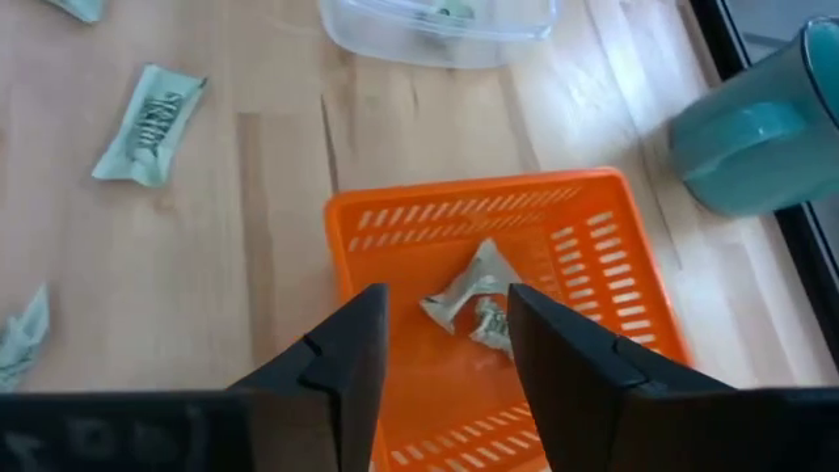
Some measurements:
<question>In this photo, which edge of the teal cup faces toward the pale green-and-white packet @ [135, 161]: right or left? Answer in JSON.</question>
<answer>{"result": "left"}</answer>
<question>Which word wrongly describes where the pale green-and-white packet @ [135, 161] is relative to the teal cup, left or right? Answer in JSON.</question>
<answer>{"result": "right"}</answer>
